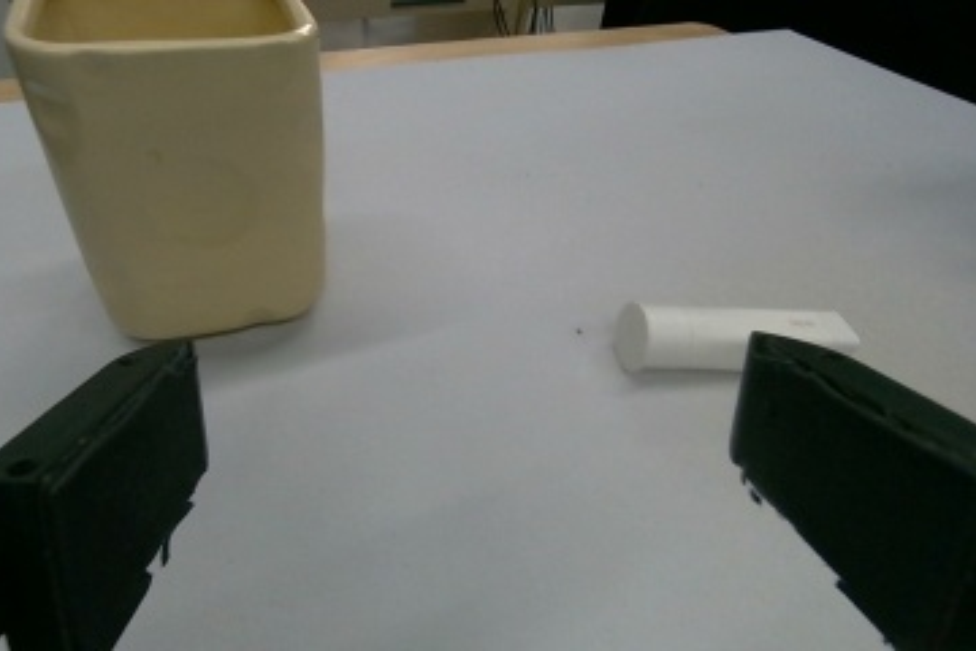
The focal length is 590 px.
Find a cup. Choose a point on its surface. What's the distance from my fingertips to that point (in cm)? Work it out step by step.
Where the fingertips would meet: at (457, 364), depth ≈ 11.4 cm
Cup: at (172, 164), depth ≈ 17.1 cm
Ahead = object depth − fingertip depth = 17.1 − 11.4 = 5.7 cm
Right of the fingertips ≈ -7.8 cm
Down from the fingertips ≈ -5.5 cm
Distance = √(ahead² + right² + down²) = √(5.7² + (-7.8)² + (-5.5)²) = 11.1 cm
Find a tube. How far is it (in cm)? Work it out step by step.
Location: (727, 334)
Edge pixels: (614, 339), (858, 339)
Size in pixels = 858 − 614 = 244 px
True size ≈ 9.3 cm
Depth = focal length × true size ÷ size in pixels = 590 × 9.3 ÷ 244 = 22.5 cm
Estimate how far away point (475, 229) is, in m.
0.296
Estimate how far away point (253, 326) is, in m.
0.236
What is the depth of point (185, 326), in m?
0.215
